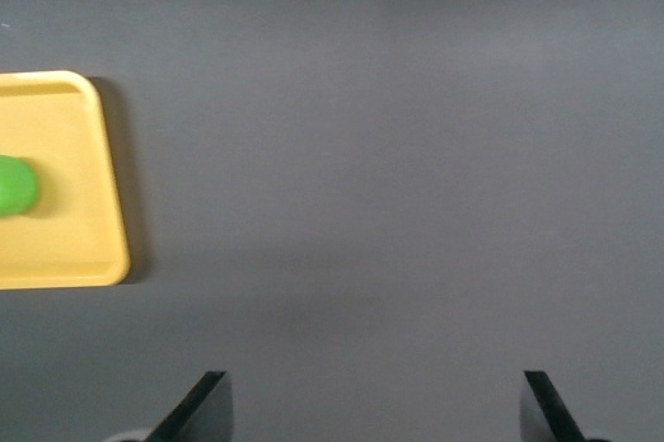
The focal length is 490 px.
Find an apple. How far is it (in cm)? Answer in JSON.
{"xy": [8, 186], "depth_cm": 57.5}
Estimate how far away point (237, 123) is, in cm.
59.5
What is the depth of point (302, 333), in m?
0.654
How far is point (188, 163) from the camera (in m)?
0.609
